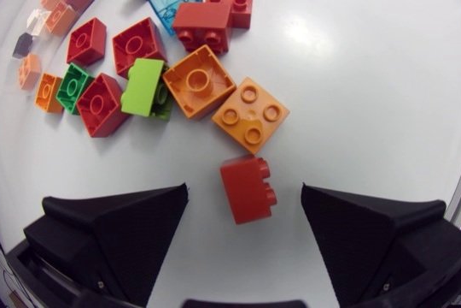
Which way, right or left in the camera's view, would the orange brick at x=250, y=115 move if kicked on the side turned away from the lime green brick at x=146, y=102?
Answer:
left
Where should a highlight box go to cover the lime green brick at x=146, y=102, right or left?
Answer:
left
